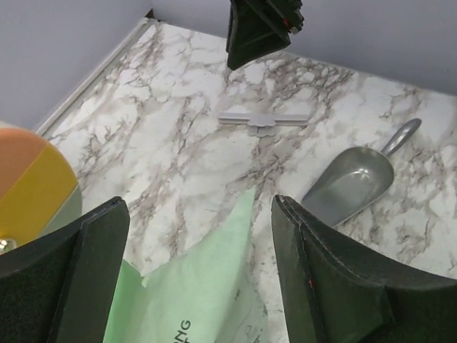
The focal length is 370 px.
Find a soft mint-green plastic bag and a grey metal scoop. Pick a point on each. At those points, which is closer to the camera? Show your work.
Soft mint-green plastic bag: pixel (189, 320), depth ≈ 26.1 cm
Grey metal scoop: pixel (359, 175), depth ≈ 53.7 cm
Depths: 26.1 < 53.7
Closer to the camera: soft mint-green plastic bag
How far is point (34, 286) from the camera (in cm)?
7.2
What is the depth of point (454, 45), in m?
0.590
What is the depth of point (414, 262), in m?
0.462
